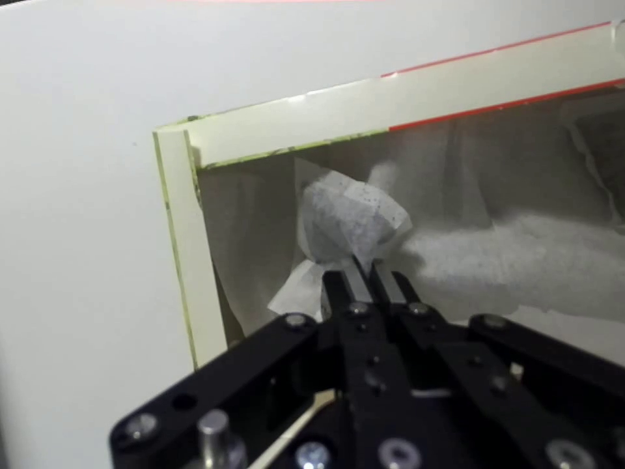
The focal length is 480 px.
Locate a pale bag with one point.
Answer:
[349,212]

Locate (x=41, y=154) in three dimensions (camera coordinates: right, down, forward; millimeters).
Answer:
(-193, -57, 328)

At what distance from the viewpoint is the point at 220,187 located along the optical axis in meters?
0.193

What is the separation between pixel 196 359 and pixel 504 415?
0.134 metres

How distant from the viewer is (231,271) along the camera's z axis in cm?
20.3

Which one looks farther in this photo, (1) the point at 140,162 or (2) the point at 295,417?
(1) the point at 140,162

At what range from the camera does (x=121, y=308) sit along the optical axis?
334 mm

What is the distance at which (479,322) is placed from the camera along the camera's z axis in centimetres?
12.6

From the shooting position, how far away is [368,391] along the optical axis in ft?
0.300

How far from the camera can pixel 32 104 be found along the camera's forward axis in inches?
12.74

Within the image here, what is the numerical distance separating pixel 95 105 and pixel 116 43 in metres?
0.044

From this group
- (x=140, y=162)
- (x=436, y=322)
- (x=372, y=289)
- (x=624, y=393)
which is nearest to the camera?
(x=624, y=393)

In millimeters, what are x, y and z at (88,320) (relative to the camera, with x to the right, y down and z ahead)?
(-166, 63, 341)

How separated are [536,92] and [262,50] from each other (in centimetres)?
18.6

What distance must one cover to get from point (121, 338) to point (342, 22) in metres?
0.261

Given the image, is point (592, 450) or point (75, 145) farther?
point (75, 145)

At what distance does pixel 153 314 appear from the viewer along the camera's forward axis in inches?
13.02

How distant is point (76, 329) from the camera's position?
1.129ft
